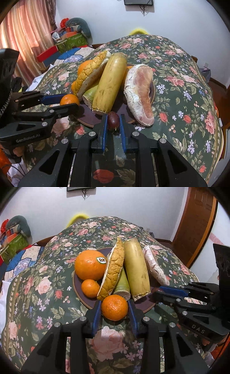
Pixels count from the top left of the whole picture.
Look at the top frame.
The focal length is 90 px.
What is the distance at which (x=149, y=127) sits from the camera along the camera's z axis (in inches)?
5.04

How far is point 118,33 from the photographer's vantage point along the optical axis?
119.5cm

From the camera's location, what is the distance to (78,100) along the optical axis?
14.8cm

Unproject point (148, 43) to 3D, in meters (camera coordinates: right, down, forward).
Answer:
(0.201, -0.291, 0.408)

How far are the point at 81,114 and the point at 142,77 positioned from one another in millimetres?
127

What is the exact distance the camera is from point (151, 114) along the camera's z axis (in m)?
0.124

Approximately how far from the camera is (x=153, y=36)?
438 millimetres

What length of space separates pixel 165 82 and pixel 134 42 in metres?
0.371

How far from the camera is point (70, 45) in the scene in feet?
3.962

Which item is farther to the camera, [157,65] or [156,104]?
[157,65]

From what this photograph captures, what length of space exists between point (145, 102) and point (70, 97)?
0.399ft

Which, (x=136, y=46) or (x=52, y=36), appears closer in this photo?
(x=136, y=46)

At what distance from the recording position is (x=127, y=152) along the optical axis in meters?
0.064

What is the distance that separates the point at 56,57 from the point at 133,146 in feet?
3.978

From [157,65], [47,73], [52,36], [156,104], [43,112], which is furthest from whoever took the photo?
[52,36]

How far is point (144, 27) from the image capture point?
0.954 metres

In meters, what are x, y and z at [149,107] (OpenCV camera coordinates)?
(0.056, 0.018, 0.127)
